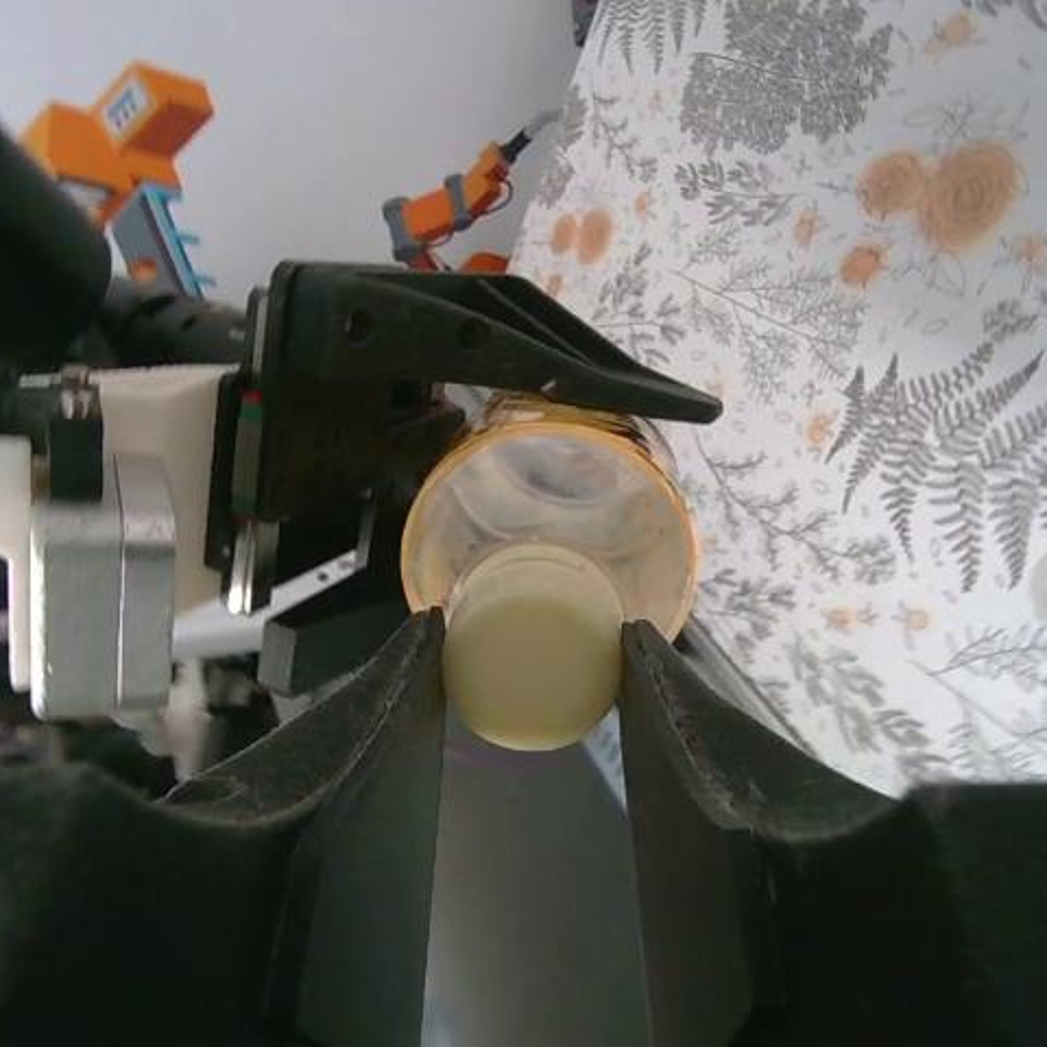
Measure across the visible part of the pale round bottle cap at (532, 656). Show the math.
Real span ≈ 3.4 cm
Opposite edges: (529, 749), (536, 544)
Span in the image = √((536 - 529)² + (749 - 544)²) = 205 px
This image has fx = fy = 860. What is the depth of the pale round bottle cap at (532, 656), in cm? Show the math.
Distance = focal length · real span / span in the image = 860 · 3.4 / 205 = 14.3 cm
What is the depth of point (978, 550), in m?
0.361
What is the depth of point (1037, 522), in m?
0.341
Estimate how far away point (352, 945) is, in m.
0.075
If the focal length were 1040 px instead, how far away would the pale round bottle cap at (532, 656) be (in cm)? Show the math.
Distance = focal length · real span / span in the image = 1040 · 3.4 / 205 = 17.2 cm
